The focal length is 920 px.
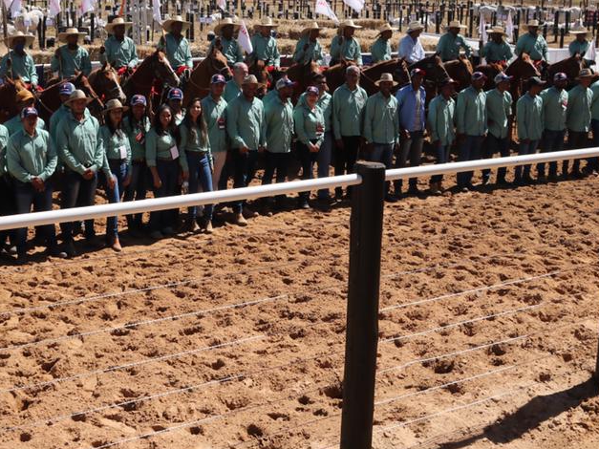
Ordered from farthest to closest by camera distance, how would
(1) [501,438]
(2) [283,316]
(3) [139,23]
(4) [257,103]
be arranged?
(3) [139,23] → (4) [257,103] → (2) [283,316] → (1) [501,438]

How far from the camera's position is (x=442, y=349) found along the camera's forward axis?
653 cm

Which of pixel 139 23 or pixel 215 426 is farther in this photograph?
pixel 139 23

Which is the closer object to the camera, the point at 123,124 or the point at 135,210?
the point at 135,210

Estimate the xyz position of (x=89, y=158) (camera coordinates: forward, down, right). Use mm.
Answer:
(9787, -716, -2275)

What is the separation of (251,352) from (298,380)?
66cm

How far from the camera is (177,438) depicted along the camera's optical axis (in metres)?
5.16

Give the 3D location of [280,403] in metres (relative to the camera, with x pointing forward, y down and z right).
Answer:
(5.58, 1.06, -0.12)

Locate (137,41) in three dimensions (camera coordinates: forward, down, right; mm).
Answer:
(26715, -5427, -4809)

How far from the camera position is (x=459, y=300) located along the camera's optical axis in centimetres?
776

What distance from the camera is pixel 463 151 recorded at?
45.8 ft

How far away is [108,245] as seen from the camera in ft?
32.0

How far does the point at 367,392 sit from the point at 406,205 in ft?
24.4

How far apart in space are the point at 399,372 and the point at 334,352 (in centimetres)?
53

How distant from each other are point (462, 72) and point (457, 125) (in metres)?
2.03

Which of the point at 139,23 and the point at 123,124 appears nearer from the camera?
the point at 123,124

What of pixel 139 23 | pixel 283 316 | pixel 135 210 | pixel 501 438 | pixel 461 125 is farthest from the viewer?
pixel 139 23

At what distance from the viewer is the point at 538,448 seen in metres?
5.04

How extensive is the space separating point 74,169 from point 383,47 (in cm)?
926

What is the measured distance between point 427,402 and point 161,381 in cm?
171

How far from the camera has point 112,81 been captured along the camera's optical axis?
11928 mm

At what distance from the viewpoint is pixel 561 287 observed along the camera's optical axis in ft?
26.8

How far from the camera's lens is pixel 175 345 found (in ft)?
21.8
